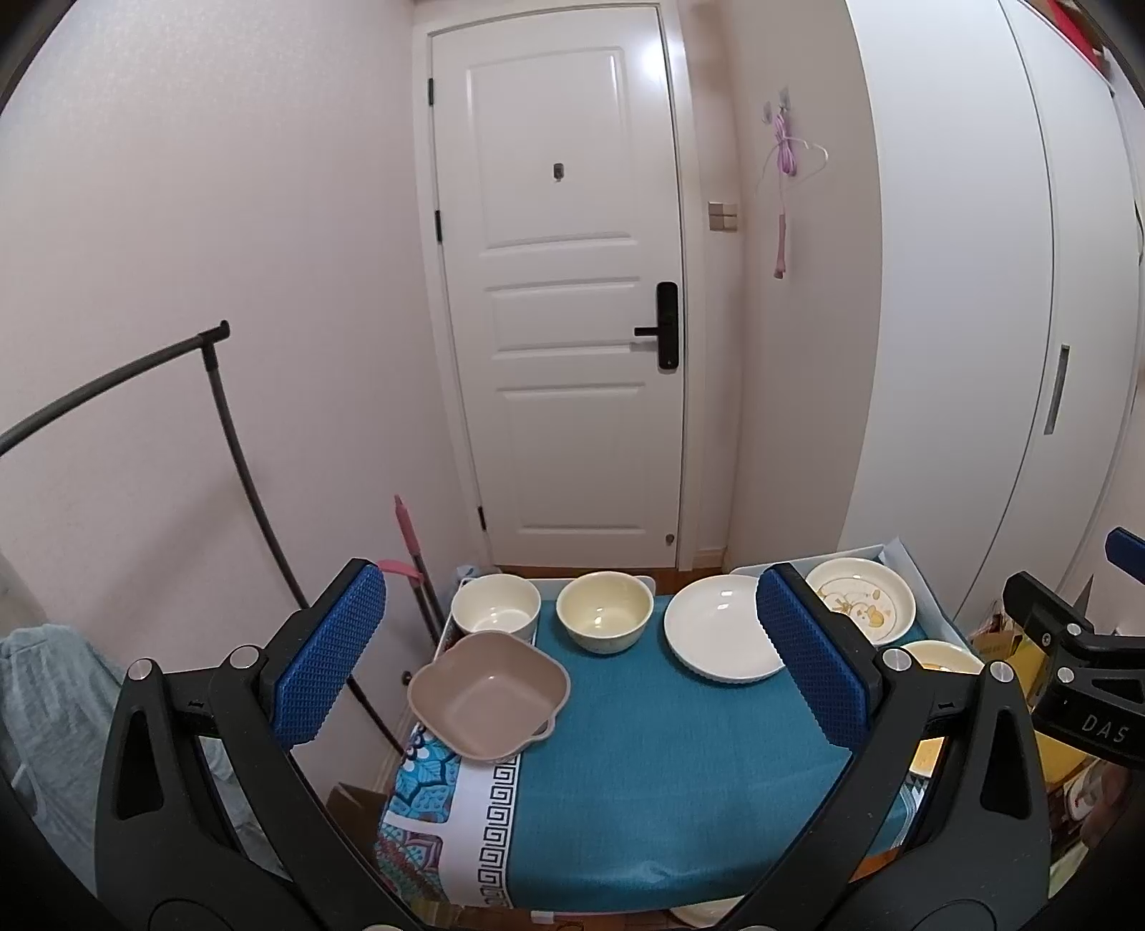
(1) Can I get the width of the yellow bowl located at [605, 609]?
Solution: 122 mm
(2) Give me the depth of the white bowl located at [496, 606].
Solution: 556 mm
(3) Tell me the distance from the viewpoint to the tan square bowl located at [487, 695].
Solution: 449 mm
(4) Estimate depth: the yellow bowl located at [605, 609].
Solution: 548 mm
